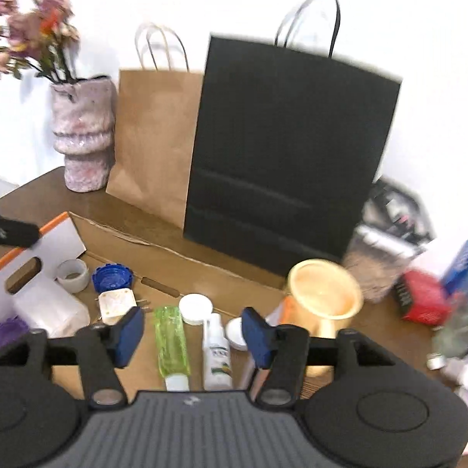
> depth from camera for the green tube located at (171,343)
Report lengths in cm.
29.8 cm
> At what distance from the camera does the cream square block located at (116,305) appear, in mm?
321 mm
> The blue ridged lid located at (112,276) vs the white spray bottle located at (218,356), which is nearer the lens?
The white spray bottle
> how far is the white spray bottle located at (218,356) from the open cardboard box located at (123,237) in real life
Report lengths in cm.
19.5 cm
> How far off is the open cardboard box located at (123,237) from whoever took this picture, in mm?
374 mm
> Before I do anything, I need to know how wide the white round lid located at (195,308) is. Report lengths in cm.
4.1 cm
